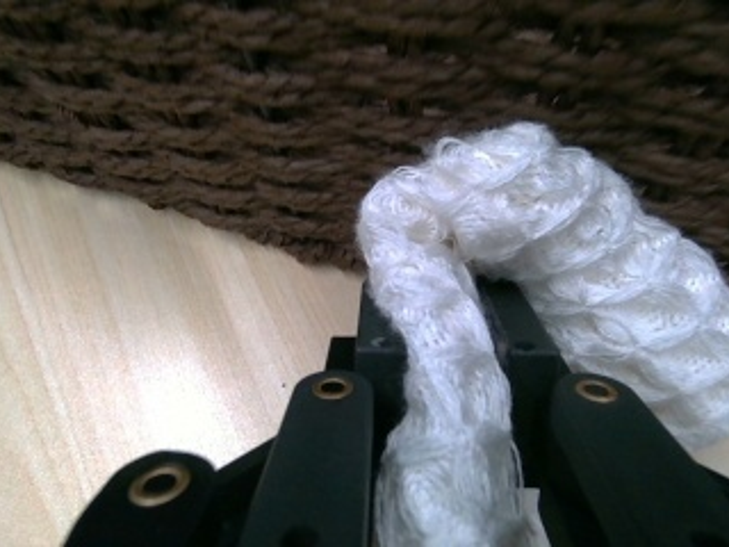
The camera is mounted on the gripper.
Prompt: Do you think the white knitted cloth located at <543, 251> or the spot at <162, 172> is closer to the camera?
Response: The white knitted cloth located at <543, 251>

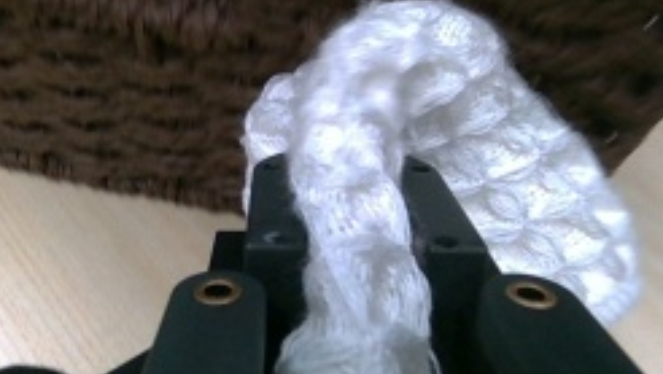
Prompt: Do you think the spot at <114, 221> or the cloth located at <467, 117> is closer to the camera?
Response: The cloth located at <467, 117>

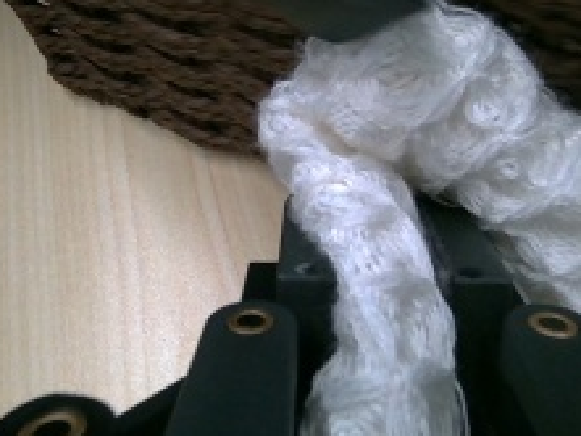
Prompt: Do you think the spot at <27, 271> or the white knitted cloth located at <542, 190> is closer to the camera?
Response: The white knitted cloth located at <542, 190>

